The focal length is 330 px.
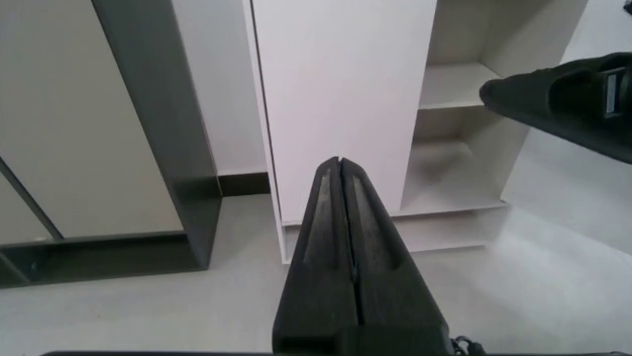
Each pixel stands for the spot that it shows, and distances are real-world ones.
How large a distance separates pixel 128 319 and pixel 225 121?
471 millimetres

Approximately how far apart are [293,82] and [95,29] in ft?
0.85

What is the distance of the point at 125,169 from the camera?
54.1cm

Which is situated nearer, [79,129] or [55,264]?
[79,129]

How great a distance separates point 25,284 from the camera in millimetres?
701

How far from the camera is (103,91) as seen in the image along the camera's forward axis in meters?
0.46

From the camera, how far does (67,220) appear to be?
59.8cm

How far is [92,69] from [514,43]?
70.4 centimetres

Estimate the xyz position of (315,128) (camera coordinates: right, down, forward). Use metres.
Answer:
(-0.002, -0.078, 0.534)

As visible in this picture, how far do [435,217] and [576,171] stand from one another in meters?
0.30

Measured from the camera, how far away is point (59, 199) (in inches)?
22.37

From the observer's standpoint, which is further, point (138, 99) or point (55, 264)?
point (55, 264)

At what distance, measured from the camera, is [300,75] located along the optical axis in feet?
1.57

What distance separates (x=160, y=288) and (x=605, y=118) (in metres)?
0.77

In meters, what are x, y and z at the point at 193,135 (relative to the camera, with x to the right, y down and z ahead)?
(-0.265, -0.092, 0.713)

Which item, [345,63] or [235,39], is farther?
[235,39]

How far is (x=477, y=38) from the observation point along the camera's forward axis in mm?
719

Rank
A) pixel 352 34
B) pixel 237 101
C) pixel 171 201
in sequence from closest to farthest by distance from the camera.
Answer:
pixel 352 34, pixel 171 201, pixel 237 101

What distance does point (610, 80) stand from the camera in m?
0.30

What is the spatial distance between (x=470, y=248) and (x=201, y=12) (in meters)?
0.78

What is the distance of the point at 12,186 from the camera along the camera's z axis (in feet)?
1.79

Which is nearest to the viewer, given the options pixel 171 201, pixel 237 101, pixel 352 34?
pixel 352 34

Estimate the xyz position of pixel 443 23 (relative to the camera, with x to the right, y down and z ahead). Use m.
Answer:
(0.265, -0.320, 0.696)
